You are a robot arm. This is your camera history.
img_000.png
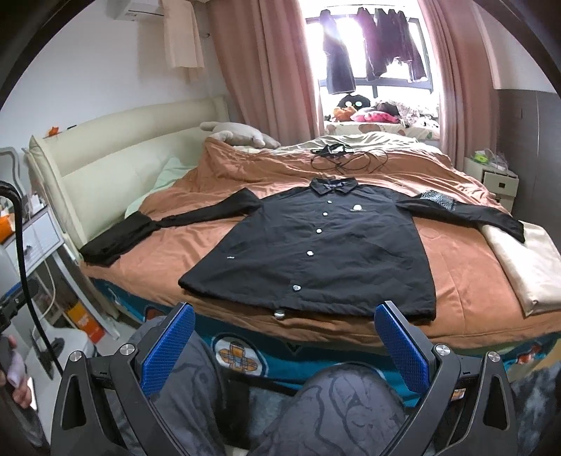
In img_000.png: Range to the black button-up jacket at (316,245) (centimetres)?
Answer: 48.2 centimeters
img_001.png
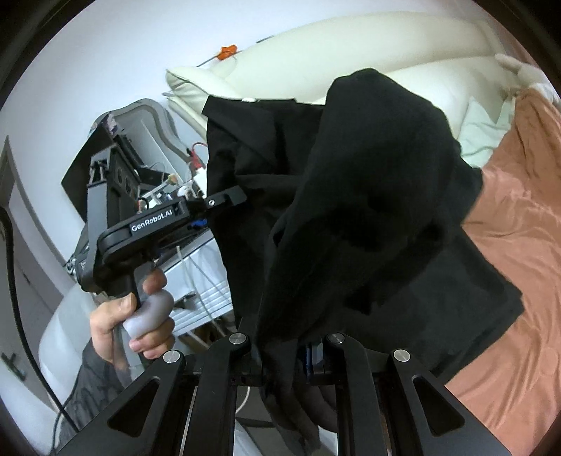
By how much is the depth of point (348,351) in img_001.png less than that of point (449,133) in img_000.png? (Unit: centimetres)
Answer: 113.4 centimeters
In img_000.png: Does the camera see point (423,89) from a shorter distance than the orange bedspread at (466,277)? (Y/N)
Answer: N
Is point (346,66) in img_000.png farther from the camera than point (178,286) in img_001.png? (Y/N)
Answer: Y
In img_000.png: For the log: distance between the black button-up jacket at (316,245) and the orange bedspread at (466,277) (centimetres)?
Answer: 34.7 centimeters
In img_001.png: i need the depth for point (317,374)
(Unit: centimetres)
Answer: 6.7 centimeters
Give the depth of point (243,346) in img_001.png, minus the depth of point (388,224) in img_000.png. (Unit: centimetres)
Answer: -44.4 centimeters
